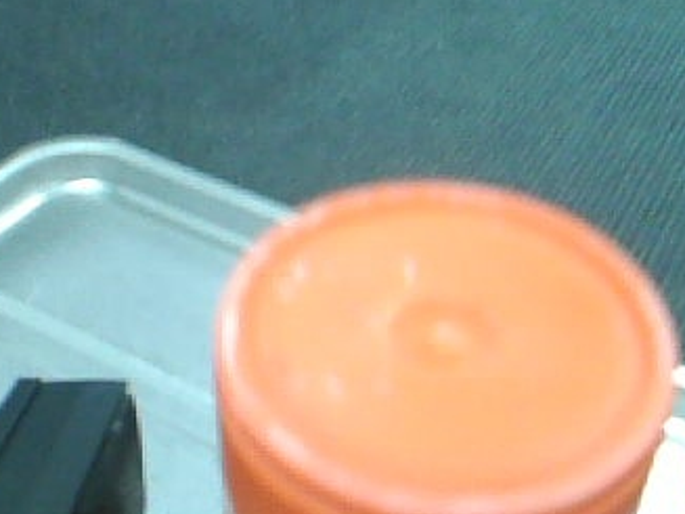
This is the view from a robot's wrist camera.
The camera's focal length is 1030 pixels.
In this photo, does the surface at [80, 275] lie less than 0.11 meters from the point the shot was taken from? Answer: no
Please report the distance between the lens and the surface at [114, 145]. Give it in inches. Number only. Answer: 9.7
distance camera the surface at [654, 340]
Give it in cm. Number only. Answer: 9.5
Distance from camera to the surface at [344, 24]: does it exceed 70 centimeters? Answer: no
